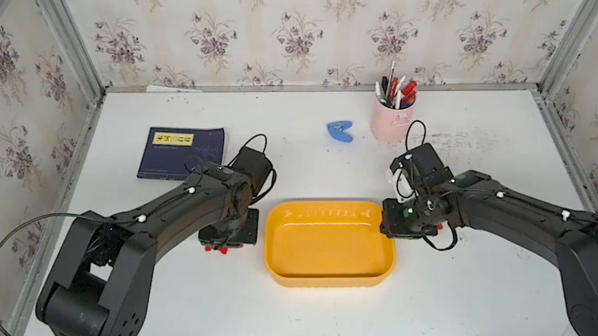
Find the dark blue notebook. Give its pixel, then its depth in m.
(169, 153), 1.079 m
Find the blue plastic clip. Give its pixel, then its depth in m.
(337, 130), 1.126 m
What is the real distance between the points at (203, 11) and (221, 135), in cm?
29.0
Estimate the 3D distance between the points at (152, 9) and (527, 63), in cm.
94.3
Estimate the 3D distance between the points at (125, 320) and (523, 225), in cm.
45.7
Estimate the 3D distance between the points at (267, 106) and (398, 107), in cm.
34.7
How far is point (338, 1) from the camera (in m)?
1.095
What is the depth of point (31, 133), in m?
0.998
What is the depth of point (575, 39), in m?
1.134
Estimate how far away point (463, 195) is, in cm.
65.5
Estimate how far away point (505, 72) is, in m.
1.252
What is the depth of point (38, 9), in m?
1.022
